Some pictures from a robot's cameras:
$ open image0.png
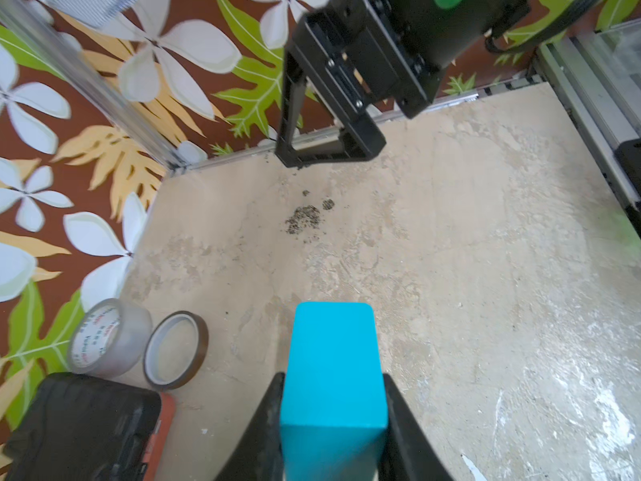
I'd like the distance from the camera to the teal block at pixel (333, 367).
The camera is 0.087 m from the teal block at pixel (333, 367).
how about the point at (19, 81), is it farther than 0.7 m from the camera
no
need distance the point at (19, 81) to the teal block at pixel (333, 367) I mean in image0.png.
Around 0.612 m.
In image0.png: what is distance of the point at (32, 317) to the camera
The point at (32, 317) sits about 0.400 m away.
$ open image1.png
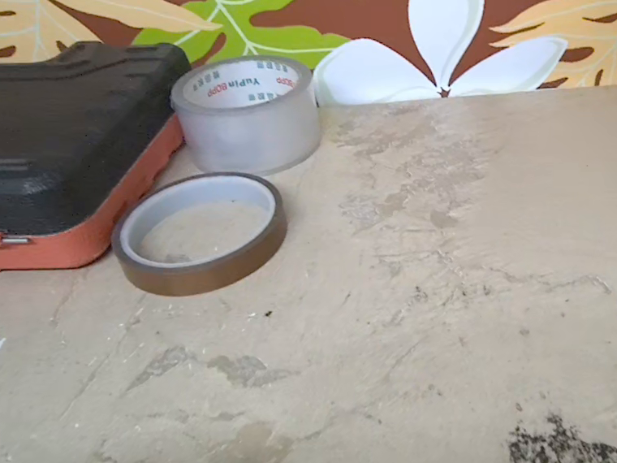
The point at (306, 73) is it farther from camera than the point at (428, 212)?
yes
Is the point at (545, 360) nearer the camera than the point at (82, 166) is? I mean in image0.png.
yes
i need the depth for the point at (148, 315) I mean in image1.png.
The point at (148, 315) sits about 0.309 m away.
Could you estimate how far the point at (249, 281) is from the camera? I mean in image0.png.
Its depth is about 0.394 m.
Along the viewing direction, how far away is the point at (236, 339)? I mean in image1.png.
0.285 m, roughly.
